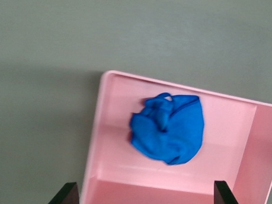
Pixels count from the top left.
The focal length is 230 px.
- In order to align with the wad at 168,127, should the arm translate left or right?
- The answer is right.
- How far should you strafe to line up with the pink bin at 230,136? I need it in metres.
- My estimate is 0.162 m to the right.
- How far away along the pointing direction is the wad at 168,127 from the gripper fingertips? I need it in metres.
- 0.253 m.
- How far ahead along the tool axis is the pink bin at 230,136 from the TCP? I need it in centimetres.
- About 31.9 cm along the axis.
